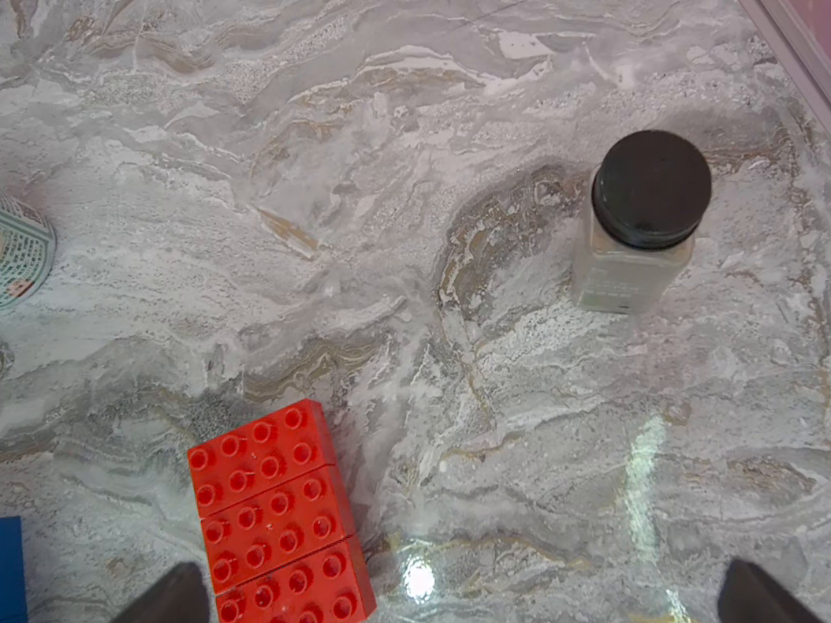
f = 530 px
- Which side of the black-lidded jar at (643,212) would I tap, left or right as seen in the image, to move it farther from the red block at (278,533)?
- left
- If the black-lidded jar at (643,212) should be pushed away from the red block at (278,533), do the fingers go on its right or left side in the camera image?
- left
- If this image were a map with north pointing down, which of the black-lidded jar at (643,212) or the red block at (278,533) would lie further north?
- the red block
